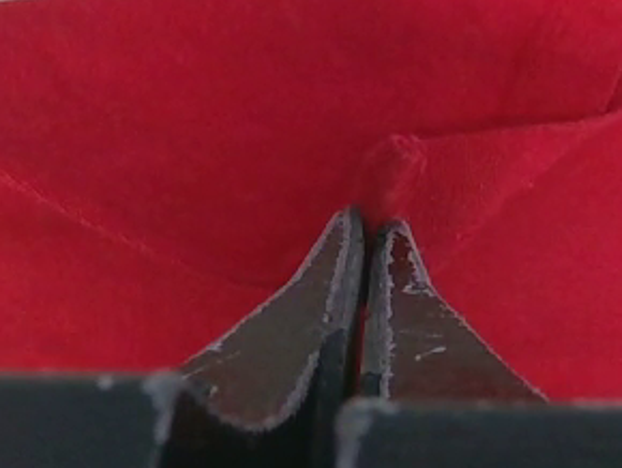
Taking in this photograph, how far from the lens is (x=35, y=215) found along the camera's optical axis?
233 millimetres

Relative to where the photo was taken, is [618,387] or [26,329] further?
[618,387]

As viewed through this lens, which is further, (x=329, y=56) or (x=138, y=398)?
(x=329, y=56)

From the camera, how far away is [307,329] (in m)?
0.096

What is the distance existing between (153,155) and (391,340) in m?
0.153

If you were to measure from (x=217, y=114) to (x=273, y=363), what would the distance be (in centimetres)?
15.3

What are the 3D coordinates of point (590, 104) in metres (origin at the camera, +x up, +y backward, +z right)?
(0.041, -0.255, 0.088)

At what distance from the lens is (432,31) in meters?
0.235

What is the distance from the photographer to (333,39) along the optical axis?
0.231 m

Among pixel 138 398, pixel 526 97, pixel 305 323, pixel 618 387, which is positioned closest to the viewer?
pixel 138 398

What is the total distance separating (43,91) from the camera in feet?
0.732

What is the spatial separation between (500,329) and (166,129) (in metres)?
0.124

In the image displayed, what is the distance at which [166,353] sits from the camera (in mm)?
248

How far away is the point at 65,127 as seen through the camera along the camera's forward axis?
22.7 cm

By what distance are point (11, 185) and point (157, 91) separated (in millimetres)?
45

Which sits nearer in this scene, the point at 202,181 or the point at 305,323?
the point at 305,323

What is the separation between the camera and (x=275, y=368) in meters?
0.085

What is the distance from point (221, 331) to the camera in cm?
24.8

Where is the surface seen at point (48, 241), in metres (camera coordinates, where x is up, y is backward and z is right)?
(-0.001, -0.236, -0.070)

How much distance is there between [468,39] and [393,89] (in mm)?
27

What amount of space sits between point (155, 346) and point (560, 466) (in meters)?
0.222

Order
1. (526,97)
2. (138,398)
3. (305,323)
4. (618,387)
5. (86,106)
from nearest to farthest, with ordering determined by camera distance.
(138,398)
(305,323)
(86,106)
(526,97)
(618,387)

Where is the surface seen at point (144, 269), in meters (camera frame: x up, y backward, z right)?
(-0.009, -0.243, -0.045)
